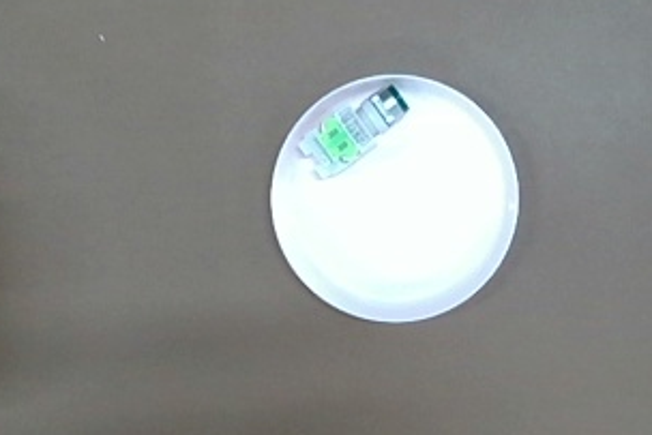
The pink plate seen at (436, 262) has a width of 7.2 in.
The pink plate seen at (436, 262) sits 24.8 in from the camera.
